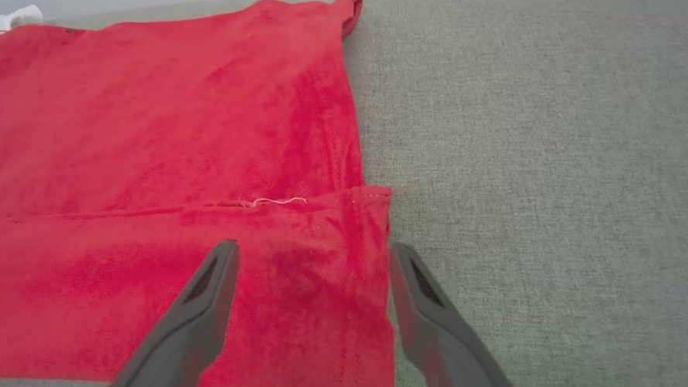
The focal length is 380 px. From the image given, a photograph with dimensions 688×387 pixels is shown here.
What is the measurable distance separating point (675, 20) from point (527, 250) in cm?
21.0

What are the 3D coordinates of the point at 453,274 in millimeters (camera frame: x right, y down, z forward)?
(45, 33, 163)

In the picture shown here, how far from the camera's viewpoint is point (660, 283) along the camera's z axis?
0.527 ft

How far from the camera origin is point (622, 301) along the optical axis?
0.157 metres

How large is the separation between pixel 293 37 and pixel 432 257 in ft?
0.471

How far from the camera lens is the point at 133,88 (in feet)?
0.732

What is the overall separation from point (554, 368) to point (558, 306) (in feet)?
0.077

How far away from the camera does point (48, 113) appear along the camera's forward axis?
21.7 cm

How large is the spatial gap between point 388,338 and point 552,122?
14.0 centimetres

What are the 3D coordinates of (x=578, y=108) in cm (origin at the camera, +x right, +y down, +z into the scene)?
(12.1, -4.5, 20.7)

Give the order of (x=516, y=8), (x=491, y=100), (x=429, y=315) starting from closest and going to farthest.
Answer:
(x=429, y=315) → (x=491, y=100) → (x=516, y=8)

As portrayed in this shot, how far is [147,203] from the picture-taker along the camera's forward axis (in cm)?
17.9

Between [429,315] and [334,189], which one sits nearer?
[429,315]

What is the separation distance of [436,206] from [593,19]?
0.591ft

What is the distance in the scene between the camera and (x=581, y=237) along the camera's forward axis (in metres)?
0.170

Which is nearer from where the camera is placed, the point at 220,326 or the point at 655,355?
the point at 220,326

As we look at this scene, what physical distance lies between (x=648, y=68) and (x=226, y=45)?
0.247 metres

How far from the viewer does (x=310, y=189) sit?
0.172m

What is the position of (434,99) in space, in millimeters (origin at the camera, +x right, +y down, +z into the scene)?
(49, -51, 213)

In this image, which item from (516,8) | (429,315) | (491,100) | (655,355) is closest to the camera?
(429,315)

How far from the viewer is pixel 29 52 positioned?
0.820 ft

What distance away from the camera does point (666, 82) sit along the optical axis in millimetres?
218

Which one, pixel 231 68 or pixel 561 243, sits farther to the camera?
pixel 231 68
